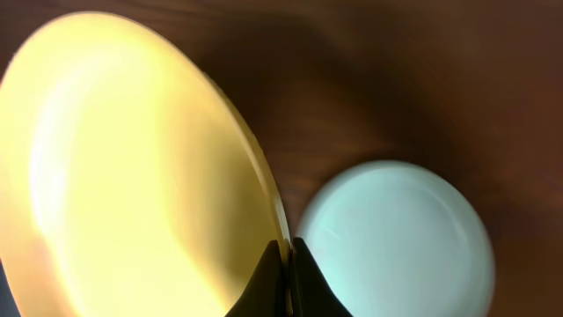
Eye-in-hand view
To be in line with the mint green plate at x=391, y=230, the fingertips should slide 4.5 inches to the right.
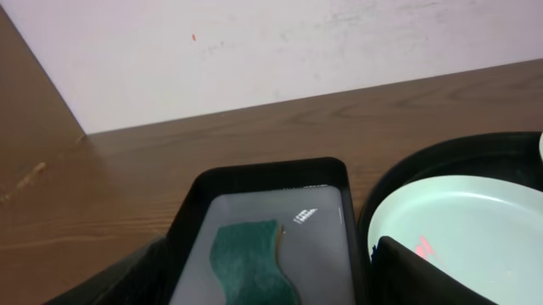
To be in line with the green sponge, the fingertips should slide 0.5 inches to the left.
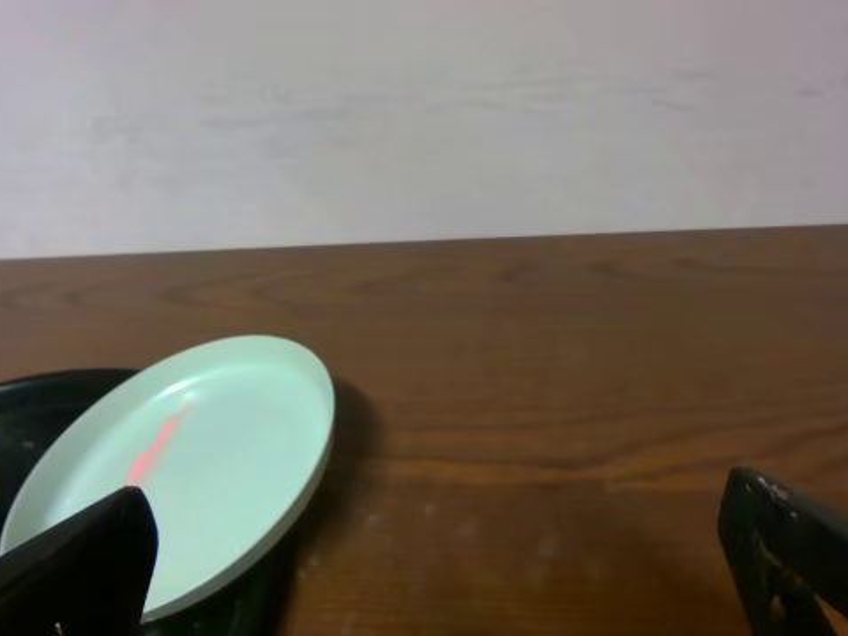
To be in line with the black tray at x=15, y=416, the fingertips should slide 11.5 inches to the left.
